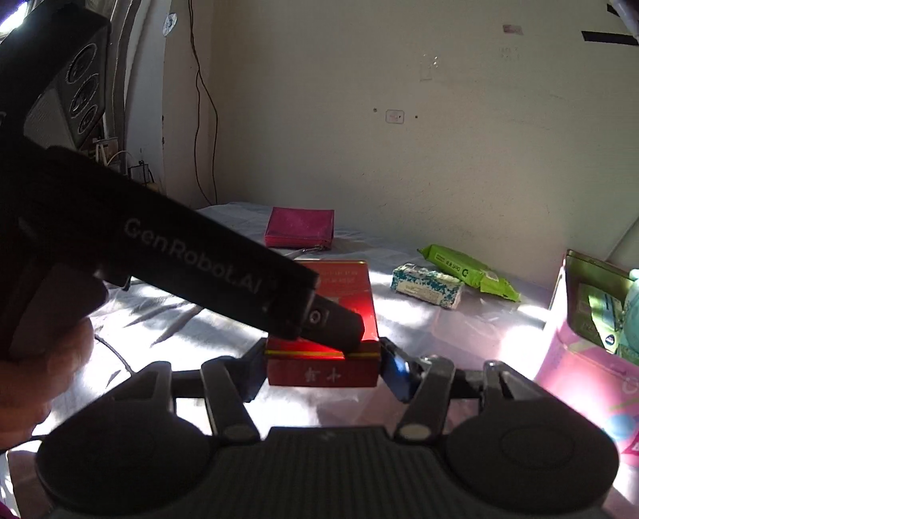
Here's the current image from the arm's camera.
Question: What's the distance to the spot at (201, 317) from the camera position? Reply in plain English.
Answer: In camera coordinates, the spot at (201, 317) has a depth of 26.7 centimeters.

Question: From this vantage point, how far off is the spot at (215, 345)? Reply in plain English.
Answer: The distance from the camera to the spot at (215, 345) comes out to 23.1 centimeters.

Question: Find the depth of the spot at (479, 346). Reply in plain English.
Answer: The distance from the camera to the spot at (479, 346) is 24.1 centimeters.

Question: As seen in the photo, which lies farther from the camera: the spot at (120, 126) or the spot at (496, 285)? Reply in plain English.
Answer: Comparing the spot at (120, 126) with the spot at (496, 285), the object at greater depth is the spot at (120, 126).

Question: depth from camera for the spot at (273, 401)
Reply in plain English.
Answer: From where the picture was taken, the spot at (273, 401) is about 18.3 centimeters away.

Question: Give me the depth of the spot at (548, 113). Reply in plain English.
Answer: The camera sees the spot at (548, 113) at a depth of 29.4 centimeters.

